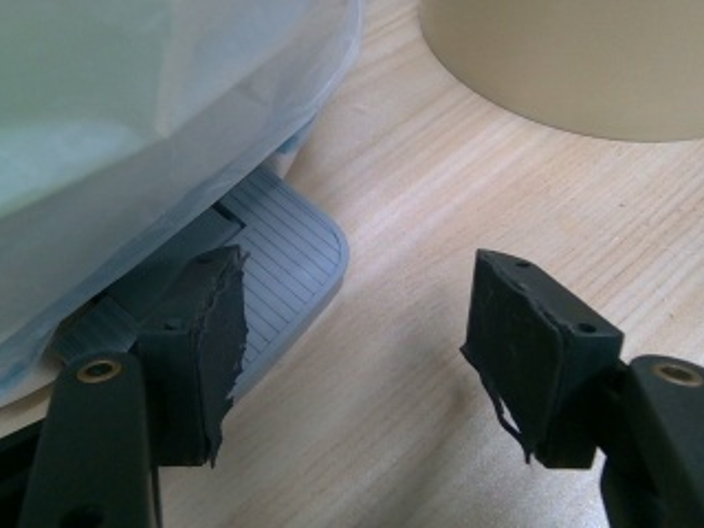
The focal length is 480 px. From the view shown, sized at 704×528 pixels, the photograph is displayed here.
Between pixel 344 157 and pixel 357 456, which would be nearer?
pixel 357 456

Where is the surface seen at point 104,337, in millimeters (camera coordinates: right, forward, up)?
(-55, 102, -16)

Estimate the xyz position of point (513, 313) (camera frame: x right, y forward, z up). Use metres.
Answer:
(0.028, 0.085, -0.009)

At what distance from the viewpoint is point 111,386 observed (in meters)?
0.06

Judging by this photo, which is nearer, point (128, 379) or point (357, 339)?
point (128, 379)

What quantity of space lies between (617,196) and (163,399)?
0.14m

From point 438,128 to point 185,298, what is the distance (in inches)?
4.63

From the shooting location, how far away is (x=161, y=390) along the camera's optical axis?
7.0 cm

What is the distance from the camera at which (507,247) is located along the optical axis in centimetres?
14.2

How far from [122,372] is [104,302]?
0.05 m

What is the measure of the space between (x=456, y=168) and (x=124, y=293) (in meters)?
0.11

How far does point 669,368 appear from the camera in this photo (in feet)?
0.23

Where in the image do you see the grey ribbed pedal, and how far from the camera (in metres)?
(293,265), 0.129 metres

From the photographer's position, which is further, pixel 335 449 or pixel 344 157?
pixel 344 157

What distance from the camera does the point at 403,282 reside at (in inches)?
5.33

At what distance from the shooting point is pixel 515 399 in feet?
0.28

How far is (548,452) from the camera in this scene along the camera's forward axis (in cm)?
7.7

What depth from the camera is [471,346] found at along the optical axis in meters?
0.12
